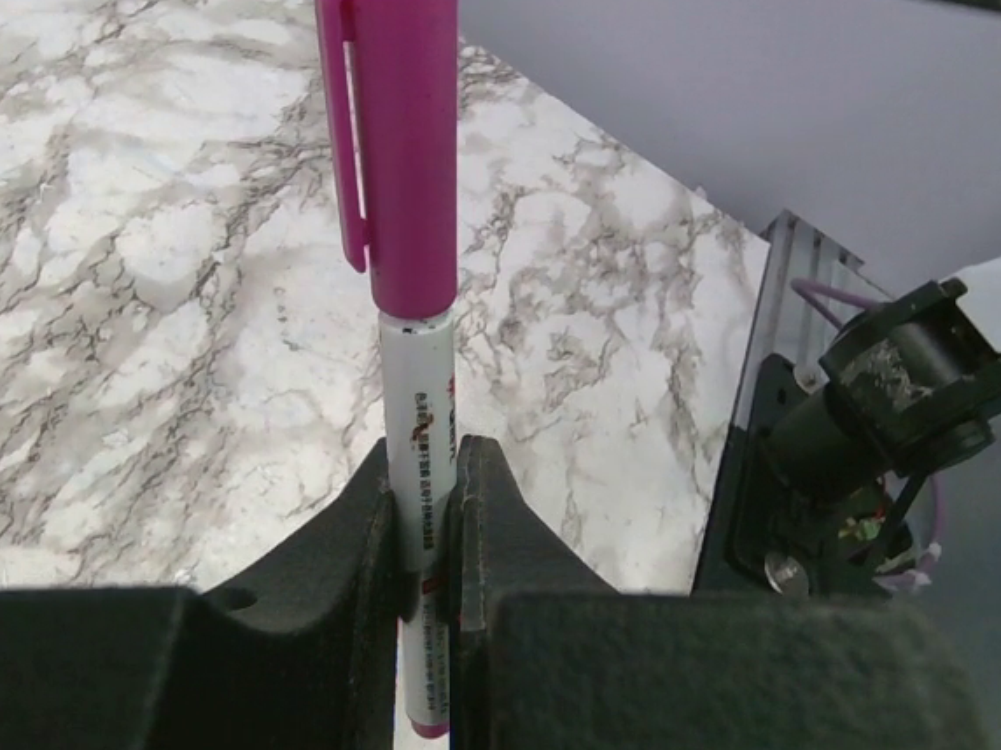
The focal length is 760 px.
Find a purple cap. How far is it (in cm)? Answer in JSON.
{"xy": [385, 0], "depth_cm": 7.3}
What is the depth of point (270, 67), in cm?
52.4
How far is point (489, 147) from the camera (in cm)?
57.8
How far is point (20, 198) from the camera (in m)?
0.374
